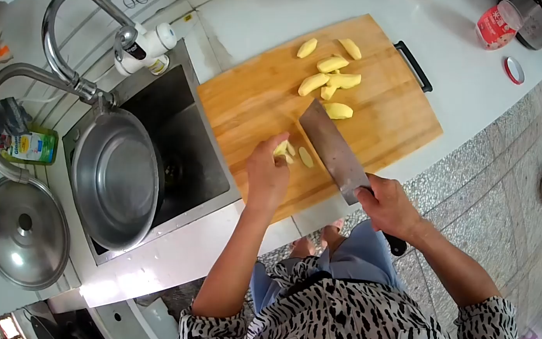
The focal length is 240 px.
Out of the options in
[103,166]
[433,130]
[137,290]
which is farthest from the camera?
[103,166]

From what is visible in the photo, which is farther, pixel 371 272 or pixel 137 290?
pixel 137 290

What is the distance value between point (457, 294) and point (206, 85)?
572 mm

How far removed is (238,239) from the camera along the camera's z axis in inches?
11.98

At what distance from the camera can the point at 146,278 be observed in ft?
1.56

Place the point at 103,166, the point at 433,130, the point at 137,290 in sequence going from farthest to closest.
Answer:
1. the point at 103,166
2. the point at 137,290
3. the point at 433,130

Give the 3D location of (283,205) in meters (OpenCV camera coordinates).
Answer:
(0.021, 0.061, 0.409)

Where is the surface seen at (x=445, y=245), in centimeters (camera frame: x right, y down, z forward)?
(23.2, 10.6, 24.7)

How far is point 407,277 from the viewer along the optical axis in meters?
1.20

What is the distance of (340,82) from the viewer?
0.39 metres

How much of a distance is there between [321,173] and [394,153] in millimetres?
140

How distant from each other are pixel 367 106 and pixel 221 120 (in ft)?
0.87

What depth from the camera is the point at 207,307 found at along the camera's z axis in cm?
27.1

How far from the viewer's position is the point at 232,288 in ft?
0.95

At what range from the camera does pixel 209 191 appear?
2.181ft

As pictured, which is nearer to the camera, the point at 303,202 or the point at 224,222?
the point at 303,202

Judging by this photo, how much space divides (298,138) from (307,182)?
0.259 ft

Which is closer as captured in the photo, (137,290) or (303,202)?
(303,202)

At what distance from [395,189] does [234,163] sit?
0.27m

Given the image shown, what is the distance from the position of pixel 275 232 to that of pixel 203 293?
0.608ft

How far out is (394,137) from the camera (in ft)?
1.27

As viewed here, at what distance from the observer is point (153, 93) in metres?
0.70

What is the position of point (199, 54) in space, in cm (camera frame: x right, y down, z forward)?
(-16.4, -25.6, 47.6)
